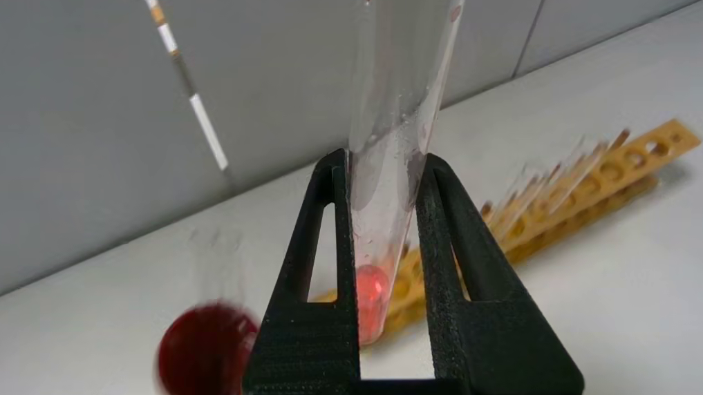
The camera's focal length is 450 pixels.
1. How far is the surface at [238, 126] from where the picture was taken?
Approximately 0.451 m
2. How far is the surface at [193, 287] from where the picture was taken?
Approximately 0.469 m
3. How far is the surface at [447, 194] from where the picture was taken?
Approximately 0.111 m
4. How far is the surface at [36, 215] from where the picture was taken?
Approximately 0.413 m
5. How far is the surface at [51, 108] from where the picture was taken?
Approximately 0.337 m
